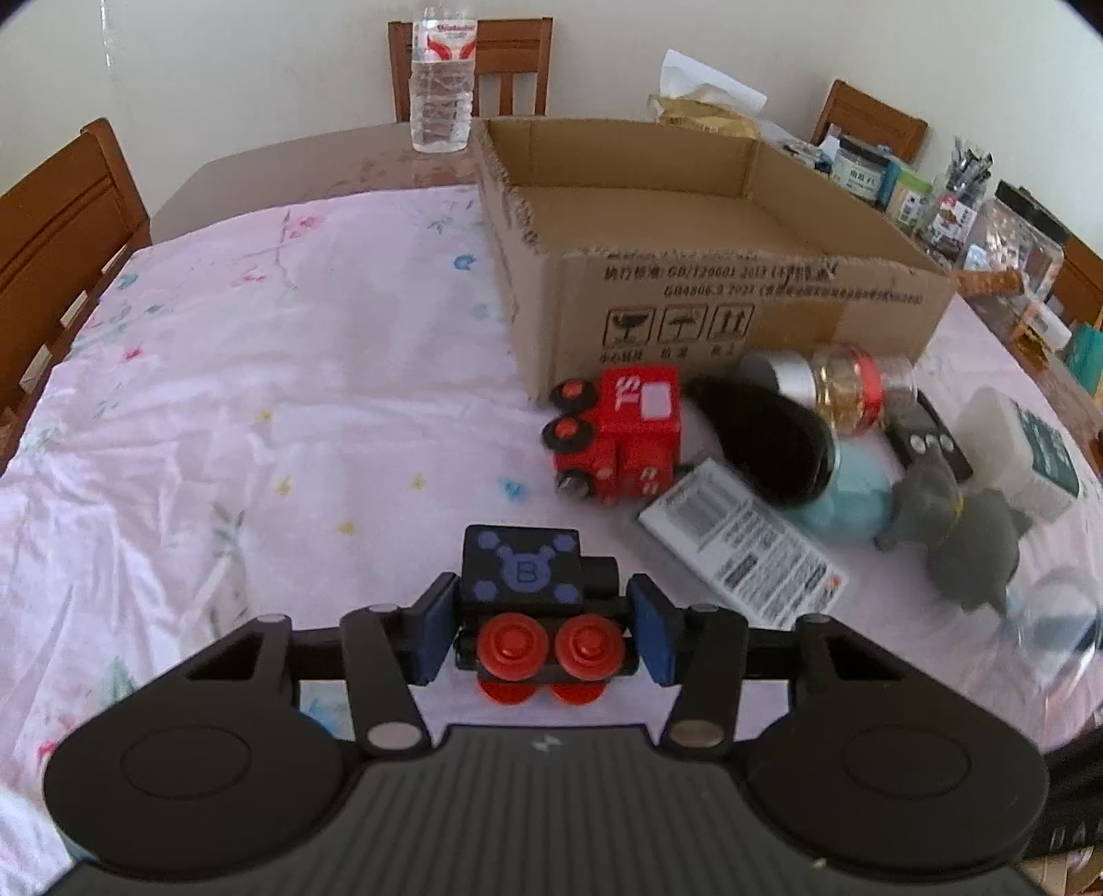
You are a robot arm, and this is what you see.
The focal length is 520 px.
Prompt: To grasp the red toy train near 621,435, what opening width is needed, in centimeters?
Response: ~4.9 cm

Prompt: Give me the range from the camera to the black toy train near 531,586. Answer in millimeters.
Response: ~134 mm

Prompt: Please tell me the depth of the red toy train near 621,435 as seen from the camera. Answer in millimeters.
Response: ~178 mm

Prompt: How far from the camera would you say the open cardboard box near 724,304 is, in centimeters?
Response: ~19.5 cm

